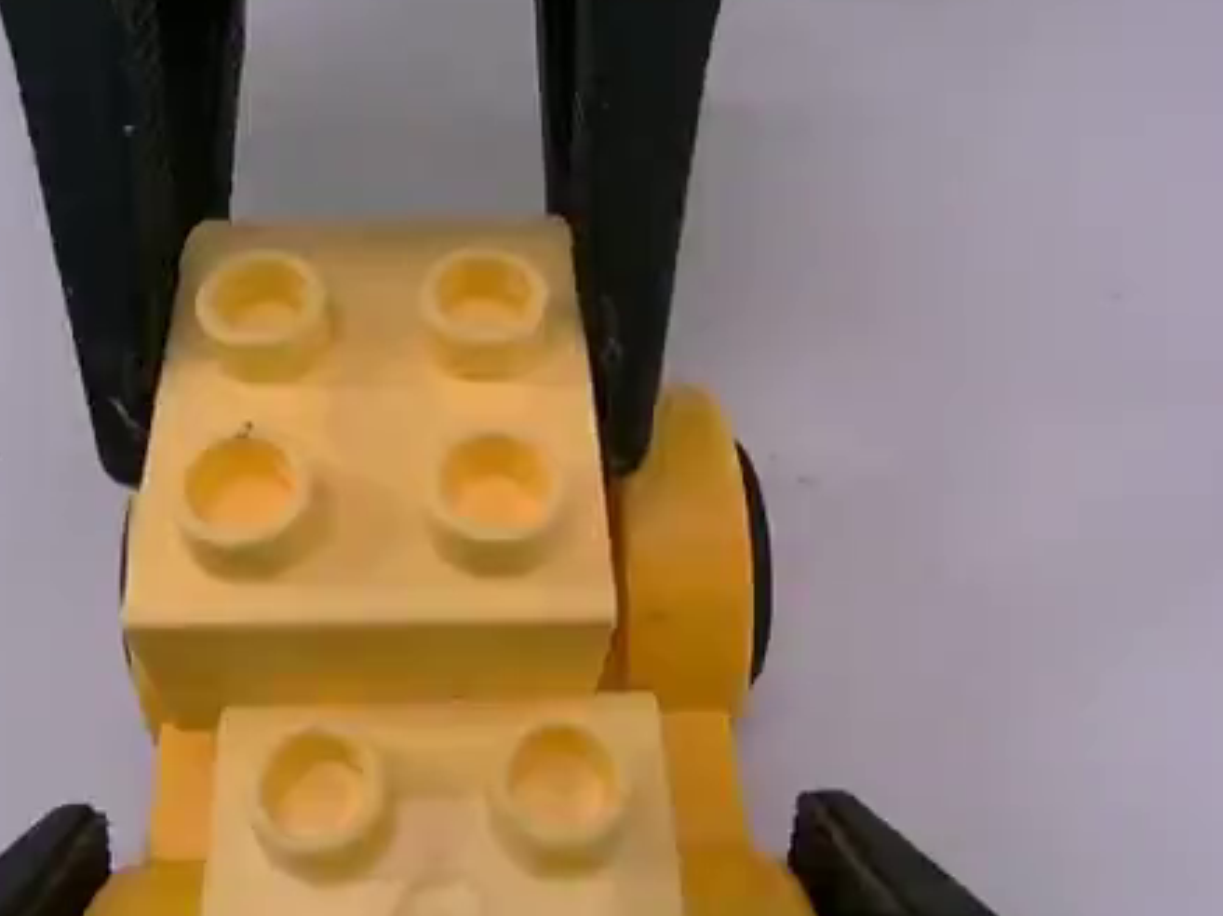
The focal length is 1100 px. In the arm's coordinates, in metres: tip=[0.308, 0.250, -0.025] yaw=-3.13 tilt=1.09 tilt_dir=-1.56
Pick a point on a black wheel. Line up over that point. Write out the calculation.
Black wheel: pixel (758, 562)
Spot straight below the gripper: (463, 863)
Offset right in the picture ≈ 0.028 m
Offset up in the picture ≈ 0.026 m
Picture right, in the arm's axes = (cos(yaw), sin(yaw)) = (cos(-3.13), sin(-3.13)) = (-1.000, -0.012)
Picture up, in the arm's axes = (-sin(yaw), cos(yaw)) = (0.012, -1.000)
Move = offset right * picture right + offset up * picture up = 0.028 * (-1.000, -0.012) + 0.026 * (0.012, -1.000) = (-0.028, -0.026) m
Target = tip + move = (0.308, 0.250) + (-0.028, -0.026) = (0.280, 0.224) m
Distance to move = sqrt((-0.028)^2 + (-0.026)^2) = 0.038 m
Lined up before the move (within 0.02 m)? 0.038 >= 0.02, so no
